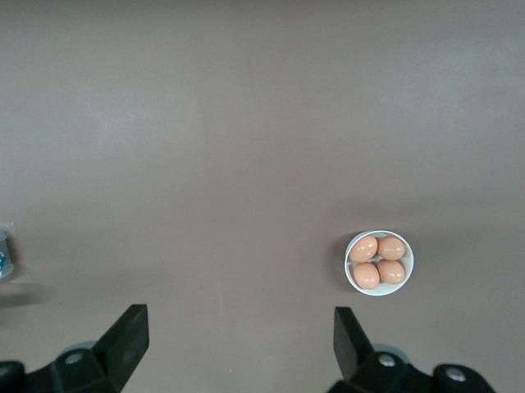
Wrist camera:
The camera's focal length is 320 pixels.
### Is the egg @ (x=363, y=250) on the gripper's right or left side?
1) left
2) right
2

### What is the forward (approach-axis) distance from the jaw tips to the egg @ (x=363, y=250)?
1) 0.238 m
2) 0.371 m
2

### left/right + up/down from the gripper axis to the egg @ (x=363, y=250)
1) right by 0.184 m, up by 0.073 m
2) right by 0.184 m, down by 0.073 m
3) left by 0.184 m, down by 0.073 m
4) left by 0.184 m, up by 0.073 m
2

